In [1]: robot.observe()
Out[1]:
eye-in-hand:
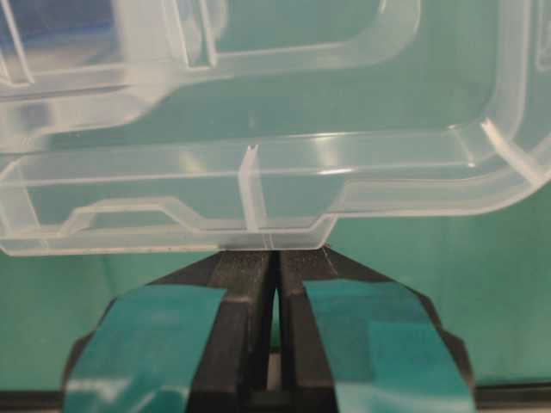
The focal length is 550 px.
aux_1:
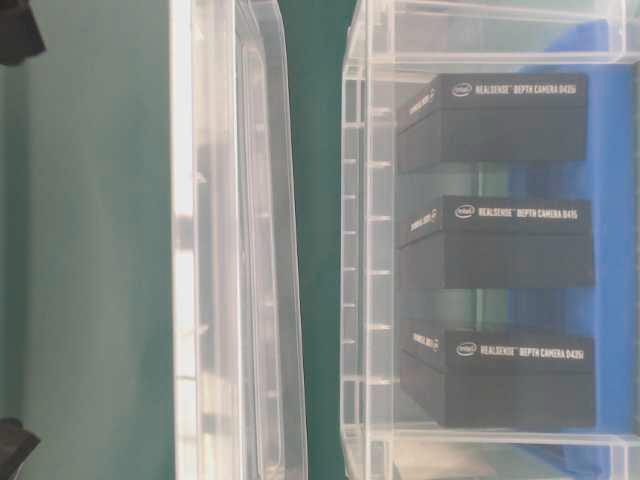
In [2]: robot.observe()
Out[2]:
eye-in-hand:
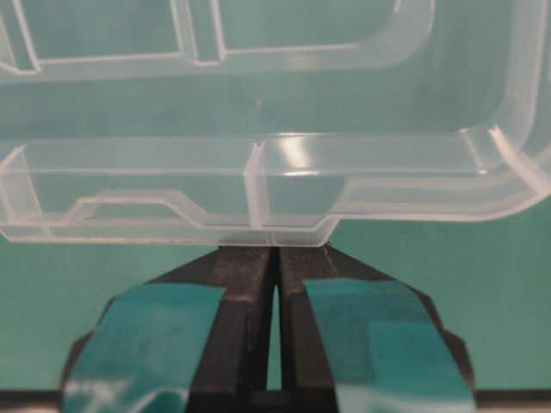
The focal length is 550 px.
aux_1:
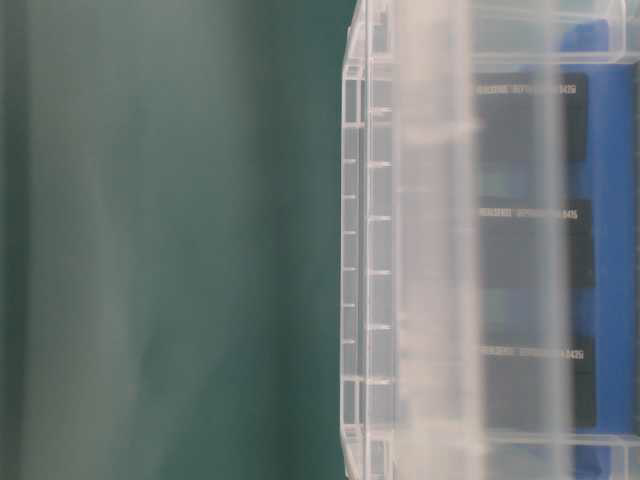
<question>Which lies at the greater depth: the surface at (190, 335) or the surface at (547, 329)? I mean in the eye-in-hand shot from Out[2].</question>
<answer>The surface at (547, 329).</answer>
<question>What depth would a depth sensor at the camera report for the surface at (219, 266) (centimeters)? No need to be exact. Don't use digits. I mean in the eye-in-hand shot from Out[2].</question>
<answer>Ten centimetres.</answer>
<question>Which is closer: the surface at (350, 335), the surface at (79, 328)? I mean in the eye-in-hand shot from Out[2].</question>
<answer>The surface at (350, 335).</answer>
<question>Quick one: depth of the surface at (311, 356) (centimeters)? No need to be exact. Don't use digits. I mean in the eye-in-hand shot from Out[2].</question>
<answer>Seven centimetres.</answer>
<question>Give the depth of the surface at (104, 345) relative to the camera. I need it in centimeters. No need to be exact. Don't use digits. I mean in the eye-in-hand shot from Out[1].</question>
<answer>Seven centimetres.</answer>
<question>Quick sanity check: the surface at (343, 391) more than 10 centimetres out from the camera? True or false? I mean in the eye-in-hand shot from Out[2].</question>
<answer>False.</answer>
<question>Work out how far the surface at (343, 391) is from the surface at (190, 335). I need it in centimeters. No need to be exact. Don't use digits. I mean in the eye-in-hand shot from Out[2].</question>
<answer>Two centimetres.</answer>
